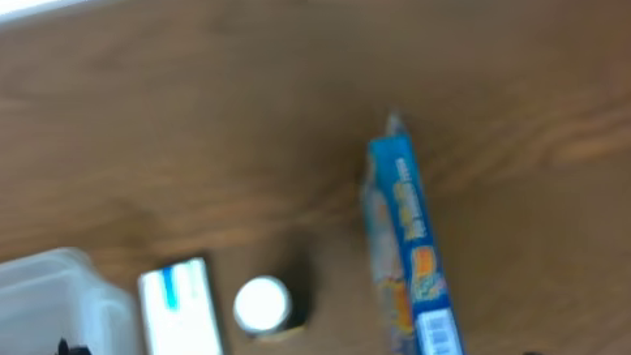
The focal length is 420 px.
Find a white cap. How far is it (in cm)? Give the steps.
Location: (262, 300)
Edge pixels: (262, 277), (262, 333)
Apparent size = 333 - 277 = 56 px
True size ≈ 3.4 cm
Depth = focal length × true size / apparent size = 420 × 3.4 / 56 = 25.5 cm
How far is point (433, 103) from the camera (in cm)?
41.9
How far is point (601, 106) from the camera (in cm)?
40.3
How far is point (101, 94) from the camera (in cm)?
45.3
